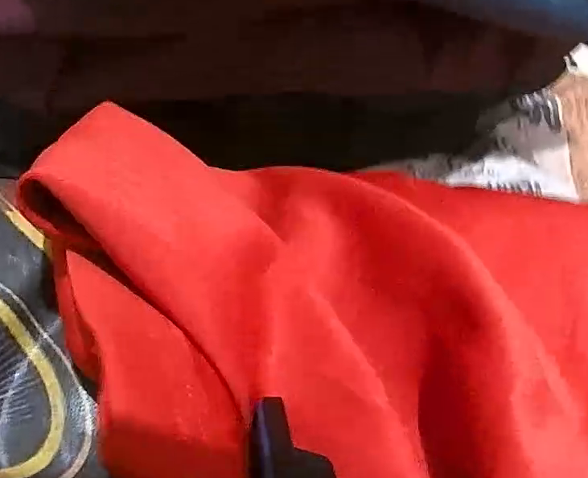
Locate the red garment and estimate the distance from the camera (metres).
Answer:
(507, 352), 0.116 metres

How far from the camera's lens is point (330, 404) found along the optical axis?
0.361 ft

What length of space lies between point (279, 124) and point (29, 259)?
9.9 cm

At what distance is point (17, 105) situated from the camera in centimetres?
13.6

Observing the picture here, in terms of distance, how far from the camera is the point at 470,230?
15.4cm

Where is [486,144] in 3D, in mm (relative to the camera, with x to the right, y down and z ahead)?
(95, -48, 228)

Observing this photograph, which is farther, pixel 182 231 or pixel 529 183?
pixel 529 183

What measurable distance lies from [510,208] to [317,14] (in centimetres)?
9.4

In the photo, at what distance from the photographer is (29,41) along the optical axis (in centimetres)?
11.8

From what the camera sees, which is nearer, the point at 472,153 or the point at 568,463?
the point at 568,463

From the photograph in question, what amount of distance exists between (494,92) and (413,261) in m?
0.109

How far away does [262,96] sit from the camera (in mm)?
162

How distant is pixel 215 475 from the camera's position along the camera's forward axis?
9.0 cm

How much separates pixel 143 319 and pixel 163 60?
0.256ft

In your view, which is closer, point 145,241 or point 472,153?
point 145,241

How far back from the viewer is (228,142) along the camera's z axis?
0.586 ft

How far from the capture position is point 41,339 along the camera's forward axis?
130mm

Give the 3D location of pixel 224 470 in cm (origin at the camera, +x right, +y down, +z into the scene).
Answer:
(-1.3, 4.7, 9.2)
